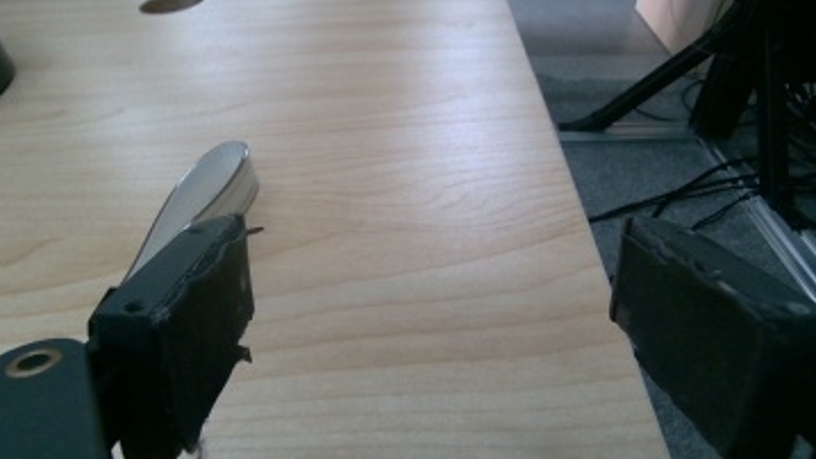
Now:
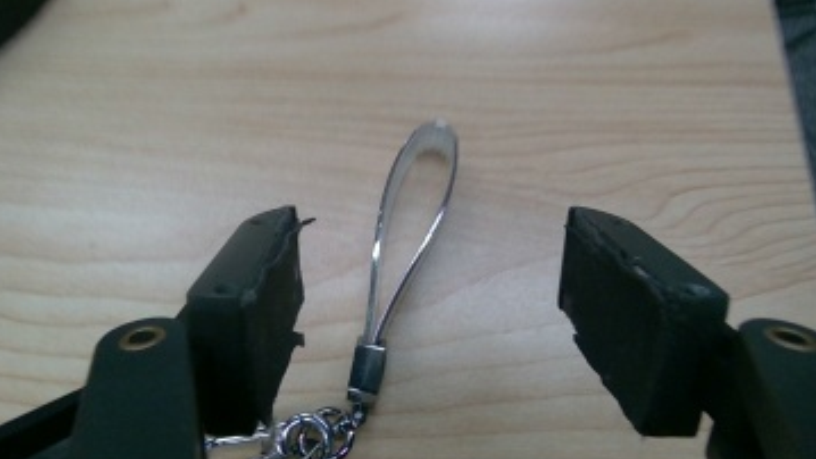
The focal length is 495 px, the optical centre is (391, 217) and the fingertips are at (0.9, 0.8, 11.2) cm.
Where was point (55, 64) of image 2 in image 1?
out of view
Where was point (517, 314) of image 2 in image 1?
[317, 276]
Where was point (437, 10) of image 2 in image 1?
[271, 99]
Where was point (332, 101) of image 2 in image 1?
[171, 154]
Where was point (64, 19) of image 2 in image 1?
out of view
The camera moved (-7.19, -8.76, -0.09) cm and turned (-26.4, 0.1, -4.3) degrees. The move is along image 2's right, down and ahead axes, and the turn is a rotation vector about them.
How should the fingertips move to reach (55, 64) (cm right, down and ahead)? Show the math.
In image 1: out of view, so can't triangulate
Depth by eye ≈ 19.5 cm
Right of the camera ≈ -13.4 cm
Down from the camera ≈ -6.1 cm
Offset = (right, down, depth) − fingertips = (-13.4, -6.1, 19.5) − (0.9, 0.8, 11.2) = (-14.3, -6.9, 8.3) cm
Between the fingers? no
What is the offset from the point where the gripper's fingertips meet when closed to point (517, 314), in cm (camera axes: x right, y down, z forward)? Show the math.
In image 1: (317, 276)
Lens distortion: small
Corrected for the turn = (317, 276) rotated by (26.4, -0.1, 4.3) degrees = (316, 35)
Disparity in y = 35 − 314 = -279 px
Pixels from centre = 35 − 217 = -182 px
Depth = (focal length × move down − pixels from centre × move ahead) / disparity = (495 × (-8.76) − (-182) × (-0.09)) / (-279) = (-4336.2 − 16.38) / (-279) = -4352.58 / (-279) = 15.6 cm
Right of the camera = (x − centre x) × depth / focal length = (517 − 391) × 15.6 / 495 = 4.0 cm
Down from the camera = (y − centre y) × depth / focal length = (314 − 217) × 15.6 / 495 = 3.1 cm
Offset = (right, down, depth) − fingertips = (4.0, 3.1, 15.6) − (0.9, 0.8, 11.2) = (3.1, 2.3, 4.4) cm
Between the fingers? no
